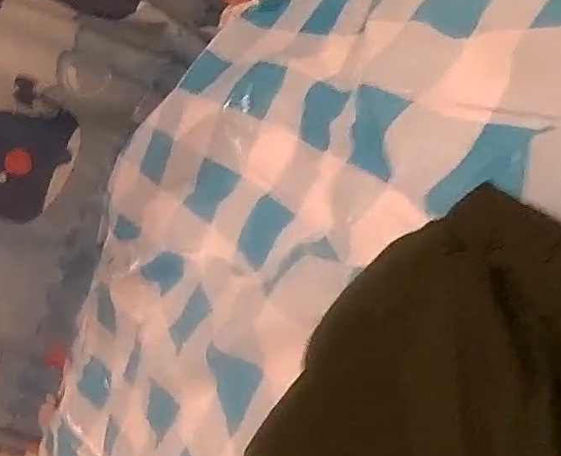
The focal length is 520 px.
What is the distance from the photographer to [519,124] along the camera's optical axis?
0.644 ft

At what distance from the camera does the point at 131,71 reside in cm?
83.5

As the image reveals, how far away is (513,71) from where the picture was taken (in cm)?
21.9

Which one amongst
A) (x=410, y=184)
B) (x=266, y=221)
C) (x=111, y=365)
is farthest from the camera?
(x=111, y=365)

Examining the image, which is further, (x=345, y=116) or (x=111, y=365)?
(x=111, y=365)

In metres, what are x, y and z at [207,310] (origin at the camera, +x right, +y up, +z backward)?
(-0.060, -0.066, -0.425)

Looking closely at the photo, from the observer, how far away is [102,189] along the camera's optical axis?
2.993ft

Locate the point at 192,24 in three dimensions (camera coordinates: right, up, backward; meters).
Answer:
(-0.151, 0.337, -0.800)

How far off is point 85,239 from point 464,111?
0.81 m

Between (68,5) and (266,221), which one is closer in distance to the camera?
(266,221)

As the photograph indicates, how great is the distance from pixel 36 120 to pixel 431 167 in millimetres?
806

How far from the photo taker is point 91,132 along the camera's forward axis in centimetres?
88.5

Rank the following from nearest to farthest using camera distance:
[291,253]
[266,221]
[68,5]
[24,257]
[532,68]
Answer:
1. [532,68]
2. [291,253]
3. [266,221]
4. [68,5]
5. [24,257]

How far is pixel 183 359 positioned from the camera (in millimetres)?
435

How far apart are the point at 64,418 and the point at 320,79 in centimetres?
57.4

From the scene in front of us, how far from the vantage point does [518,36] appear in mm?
227

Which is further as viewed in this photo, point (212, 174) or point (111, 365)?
point (111, 365)

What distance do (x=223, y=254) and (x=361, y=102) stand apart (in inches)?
7.03

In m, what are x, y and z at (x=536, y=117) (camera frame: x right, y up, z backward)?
(0.097, 0.049, -0.187)

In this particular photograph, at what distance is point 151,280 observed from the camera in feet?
1.79

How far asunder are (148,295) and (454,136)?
392 mm

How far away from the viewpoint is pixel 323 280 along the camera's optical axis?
29.0cm

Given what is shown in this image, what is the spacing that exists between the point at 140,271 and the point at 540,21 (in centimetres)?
47.1
